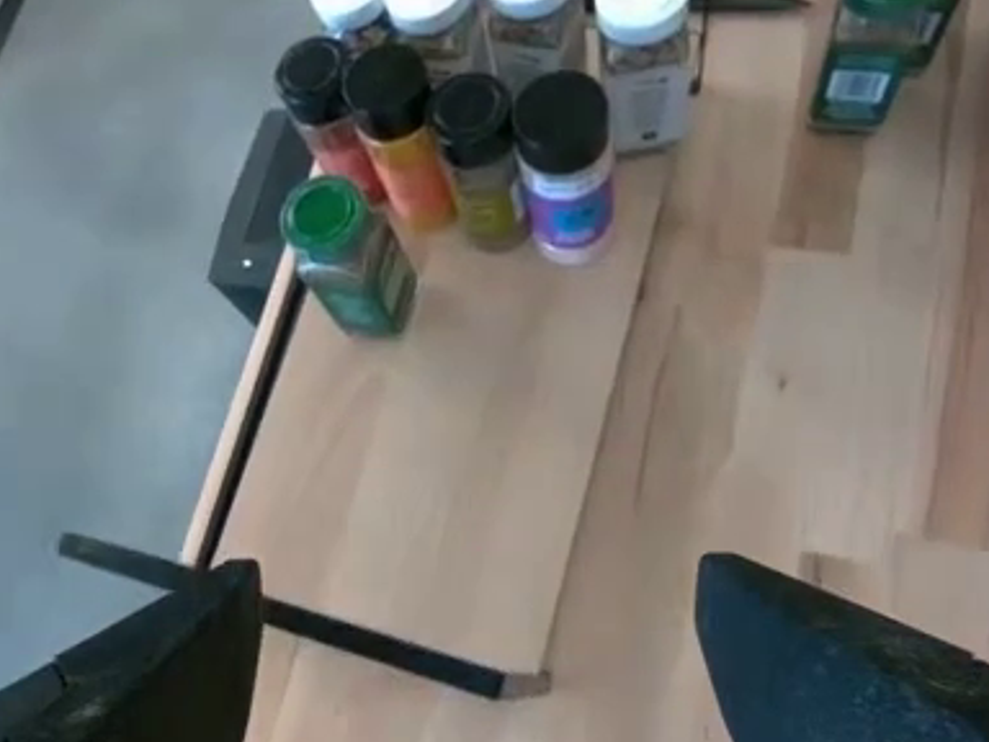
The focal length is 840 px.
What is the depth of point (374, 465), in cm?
48.1
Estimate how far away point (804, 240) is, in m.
0.499
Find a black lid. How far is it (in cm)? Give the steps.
Position in the image: (557, 104)
Edges: (560, 70), (560, 173)
Size in pixels = 173 - 70 = 103 px
Physical size ~ 5.0 cm
Distance = focal length * physical size / size in pixels = 840 * 5.0 / 103 = 40.8 cm
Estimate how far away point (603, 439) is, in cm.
49.5
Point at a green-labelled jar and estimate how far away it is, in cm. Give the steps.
Position in the image: (356, 271)
Edges: (309, 289), (389, 229)
Size in pixels = sqrt((389 - 309)**2 + (289 - 229)**2) = 100 px
Physical size ~ 5.3 cm
Distance = focal length * physical size / size in pixels = 840 * 5.3 / 100 = 44.5 cm
